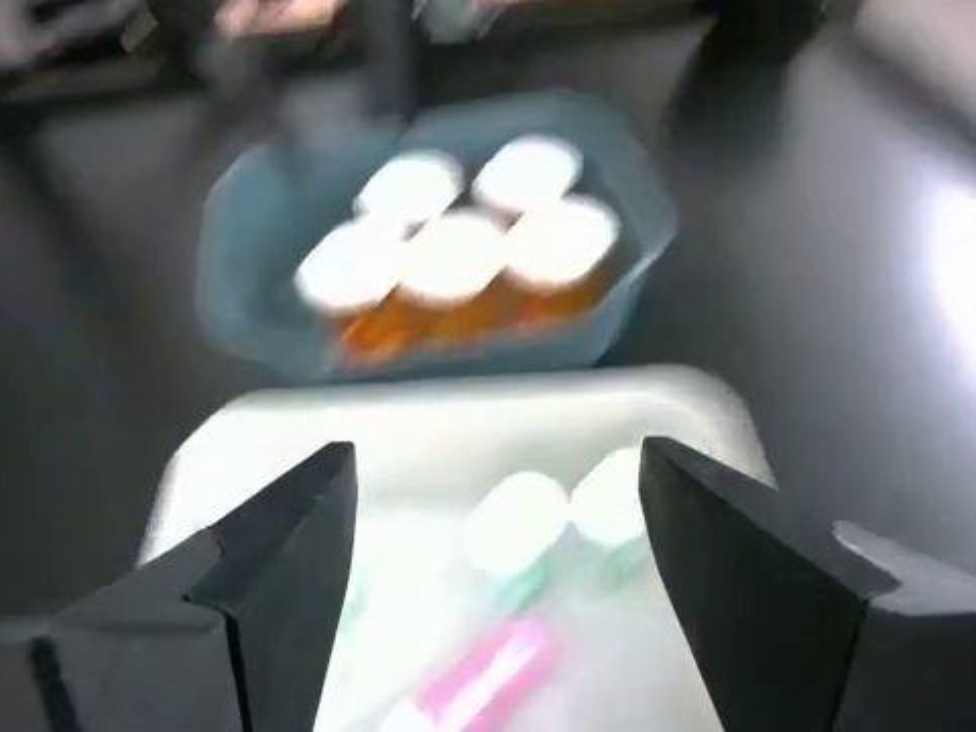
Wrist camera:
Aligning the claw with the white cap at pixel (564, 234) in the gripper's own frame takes four centimetres right and zero centimetres up.
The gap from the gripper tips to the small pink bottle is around sixteen centimetres.
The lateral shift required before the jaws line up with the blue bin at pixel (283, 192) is ten centimetres left.
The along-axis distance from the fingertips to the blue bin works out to twenty-eight centimetres.
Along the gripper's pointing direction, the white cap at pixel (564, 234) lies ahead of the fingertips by twenty-two centimetres.
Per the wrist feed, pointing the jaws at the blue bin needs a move up.
